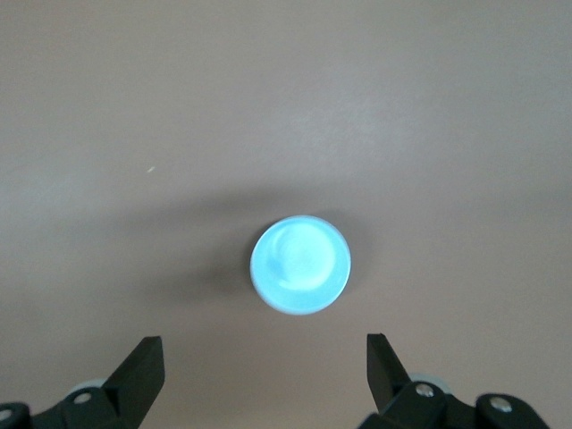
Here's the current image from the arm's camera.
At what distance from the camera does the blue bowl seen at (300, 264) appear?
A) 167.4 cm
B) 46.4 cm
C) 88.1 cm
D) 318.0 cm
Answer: B)
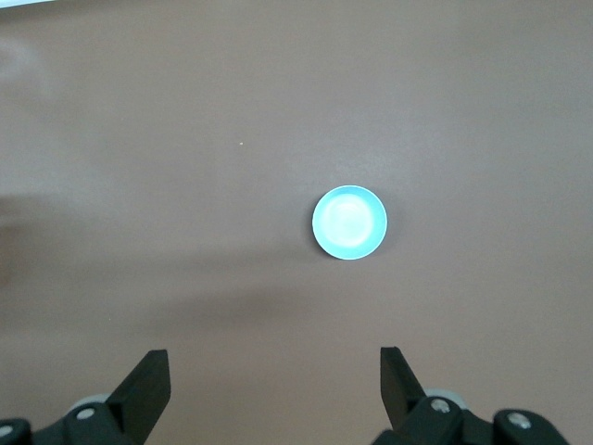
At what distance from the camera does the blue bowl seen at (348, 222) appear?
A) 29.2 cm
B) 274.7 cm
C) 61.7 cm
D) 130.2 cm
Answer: C)
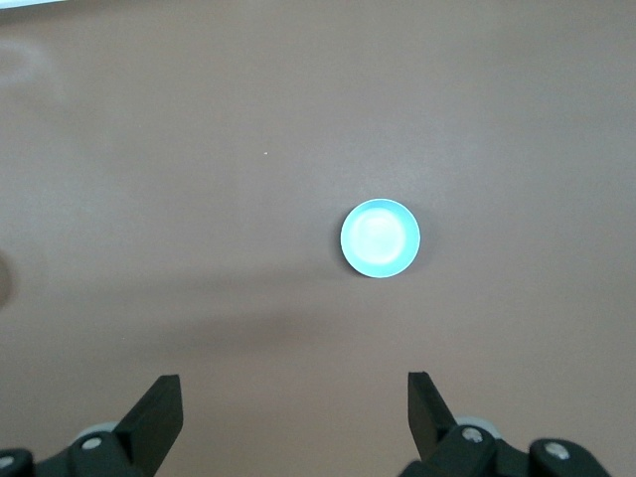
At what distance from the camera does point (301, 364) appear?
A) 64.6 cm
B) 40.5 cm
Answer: A)
